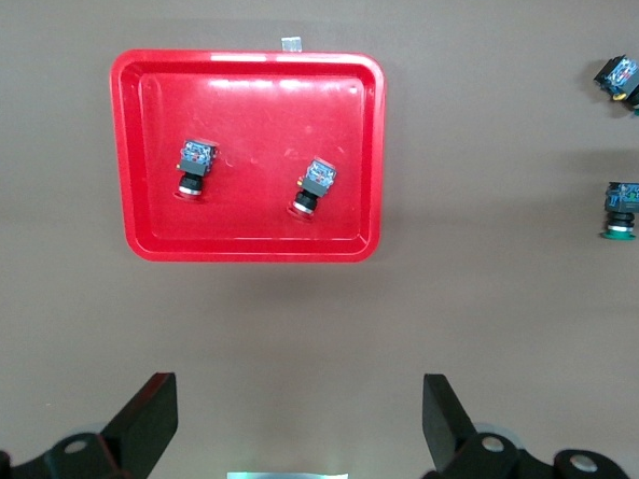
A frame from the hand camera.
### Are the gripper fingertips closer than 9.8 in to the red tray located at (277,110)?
No

